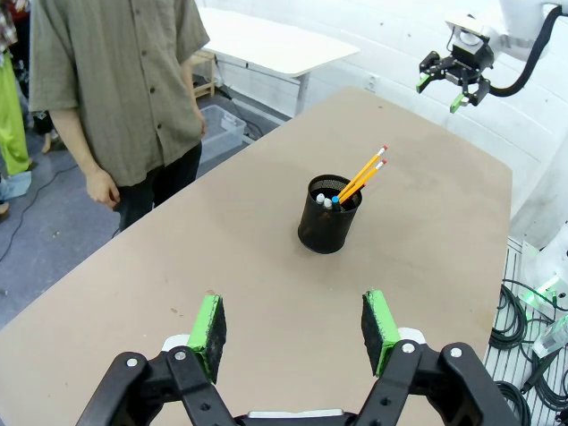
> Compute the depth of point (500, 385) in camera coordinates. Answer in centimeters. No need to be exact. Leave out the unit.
49
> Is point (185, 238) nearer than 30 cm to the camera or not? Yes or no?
No
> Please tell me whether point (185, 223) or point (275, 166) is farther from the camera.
point (275, 166)
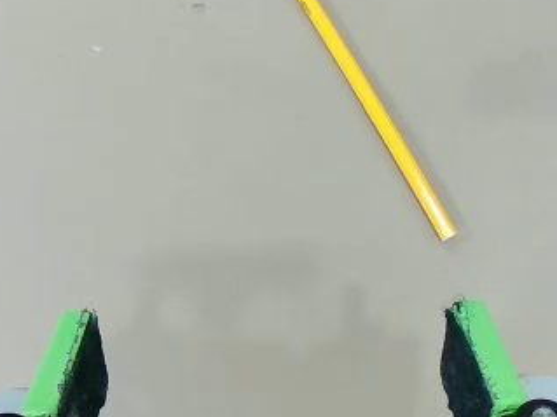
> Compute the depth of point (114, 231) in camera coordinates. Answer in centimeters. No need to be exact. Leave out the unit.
30
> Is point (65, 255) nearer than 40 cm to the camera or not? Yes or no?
Yes
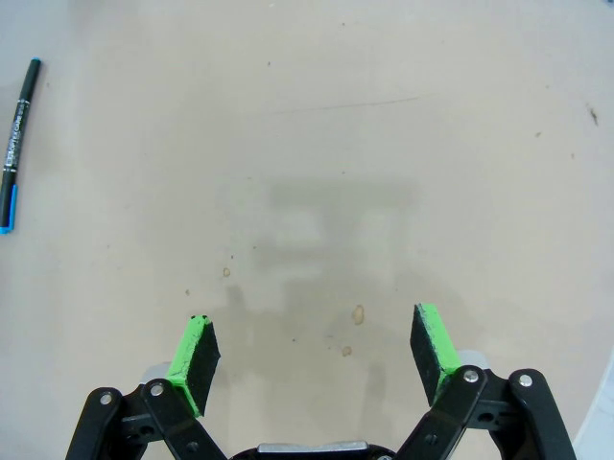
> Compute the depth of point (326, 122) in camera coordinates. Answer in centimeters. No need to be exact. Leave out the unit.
19
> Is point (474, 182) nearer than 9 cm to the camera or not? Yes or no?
No
